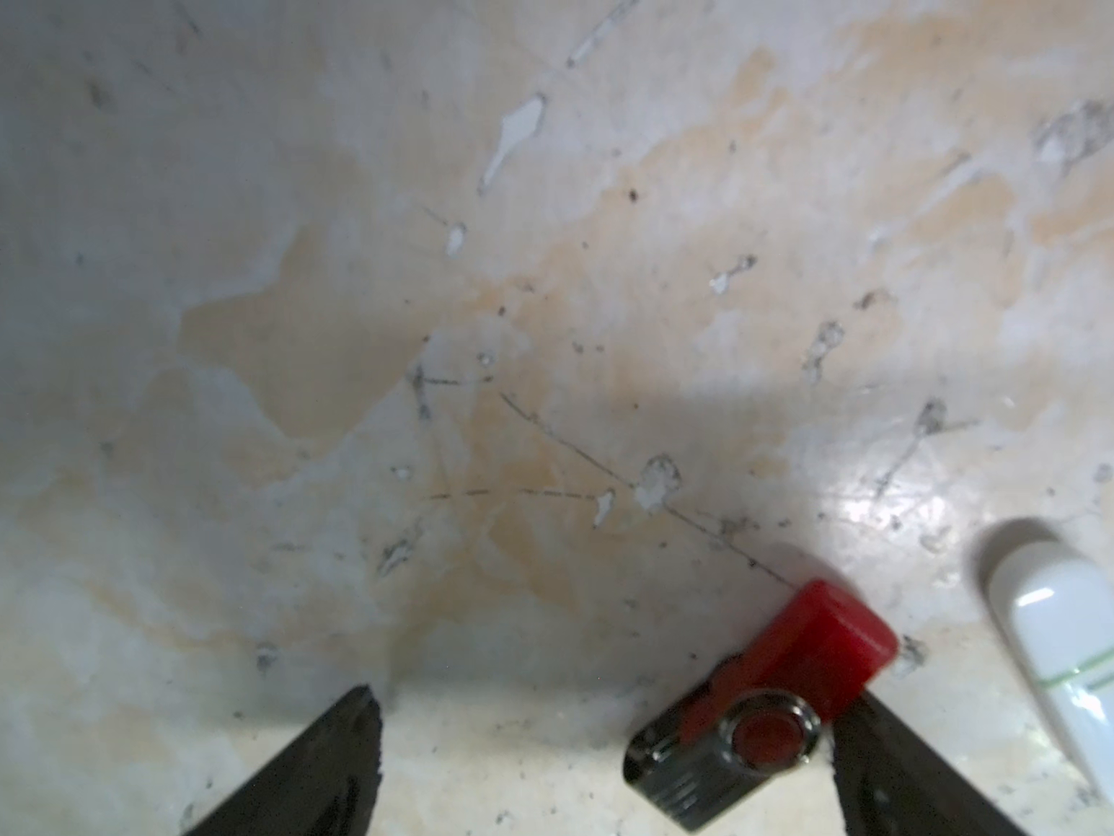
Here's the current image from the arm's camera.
I'm curious how long the red drive is. I need it in centimetres. Digits only.
5.2
